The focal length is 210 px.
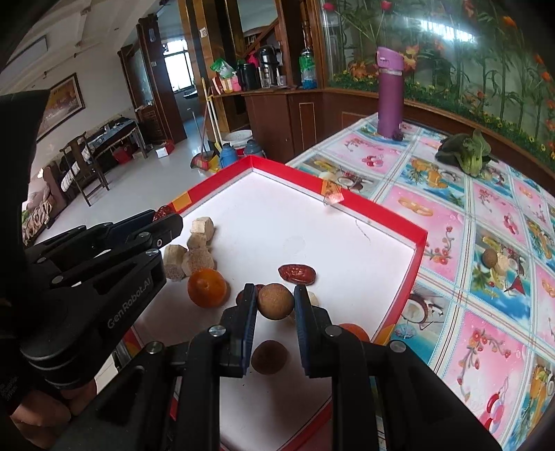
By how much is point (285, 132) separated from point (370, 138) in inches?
44.71

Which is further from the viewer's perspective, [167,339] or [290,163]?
[290,163]

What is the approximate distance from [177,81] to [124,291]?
5.409 m

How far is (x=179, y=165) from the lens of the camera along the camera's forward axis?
7.587 ft

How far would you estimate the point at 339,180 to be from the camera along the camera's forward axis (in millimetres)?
302

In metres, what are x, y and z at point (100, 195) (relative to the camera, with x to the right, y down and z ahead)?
(-2.465, -0.550, 2.244)

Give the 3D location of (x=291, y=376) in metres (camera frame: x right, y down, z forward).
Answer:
(0.012, 0.101, 0.129)

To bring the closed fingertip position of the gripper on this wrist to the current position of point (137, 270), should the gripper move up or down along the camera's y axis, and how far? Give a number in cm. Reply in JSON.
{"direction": "up", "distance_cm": 2.1}

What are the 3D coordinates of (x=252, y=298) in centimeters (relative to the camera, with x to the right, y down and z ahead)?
(-1.1, 3.3, 10.6)

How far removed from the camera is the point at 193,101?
3.419 m

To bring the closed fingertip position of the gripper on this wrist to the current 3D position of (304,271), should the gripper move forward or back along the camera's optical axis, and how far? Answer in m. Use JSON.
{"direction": "forward", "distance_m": 0.046}

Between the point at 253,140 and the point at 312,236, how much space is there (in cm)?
152.2

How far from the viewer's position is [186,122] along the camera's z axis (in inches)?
136.16

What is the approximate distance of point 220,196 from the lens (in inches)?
11.15

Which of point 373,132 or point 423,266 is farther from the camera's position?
point 373,132

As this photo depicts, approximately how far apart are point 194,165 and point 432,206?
2.300m

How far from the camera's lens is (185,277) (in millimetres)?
195

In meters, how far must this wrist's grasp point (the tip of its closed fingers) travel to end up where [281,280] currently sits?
0.057

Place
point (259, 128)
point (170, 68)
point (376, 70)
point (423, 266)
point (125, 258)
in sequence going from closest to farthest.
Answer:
point (125, 258), point (423, 266), point (376, 70), point (259, 128), point (170, 68)

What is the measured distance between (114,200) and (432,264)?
2846 millimetres

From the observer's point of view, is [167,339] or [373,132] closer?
[167,339]

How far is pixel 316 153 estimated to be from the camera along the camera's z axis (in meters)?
0.352

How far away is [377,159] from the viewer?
34.4 centimetres

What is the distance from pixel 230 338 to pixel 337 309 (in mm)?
113

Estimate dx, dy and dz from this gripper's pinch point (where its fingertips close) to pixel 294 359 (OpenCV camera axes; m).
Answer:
(0.013, 0.055, 0.008)

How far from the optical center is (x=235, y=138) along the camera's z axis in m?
1.778

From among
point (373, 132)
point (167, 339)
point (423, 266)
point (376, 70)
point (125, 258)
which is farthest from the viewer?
point (376, 70)
